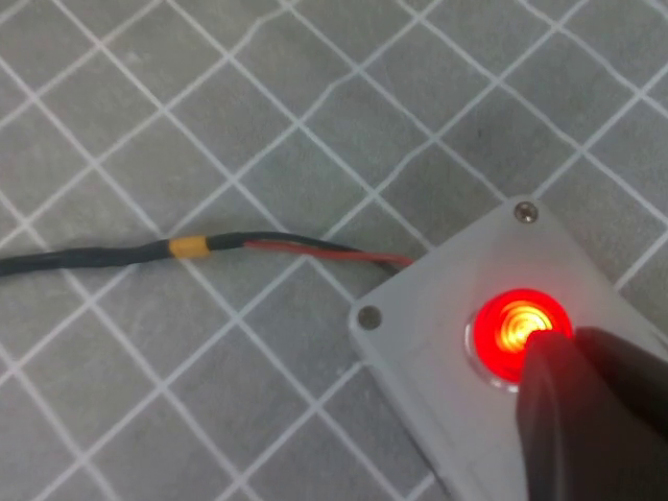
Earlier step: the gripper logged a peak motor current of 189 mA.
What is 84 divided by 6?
It is 14
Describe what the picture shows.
A pale box with a glowing red button and a cable running from it sits on a grey surface with a white grid, with a dark gripper tip reaching in at the lower right.
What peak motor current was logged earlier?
The logged peak motor current was 189 mA.
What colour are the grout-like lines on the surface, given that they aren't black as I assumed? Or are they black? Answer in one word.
White
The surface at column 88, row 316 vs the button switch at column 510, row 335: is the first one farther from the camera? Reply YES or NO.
YES
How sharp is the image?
Rather soft and slightly blurry
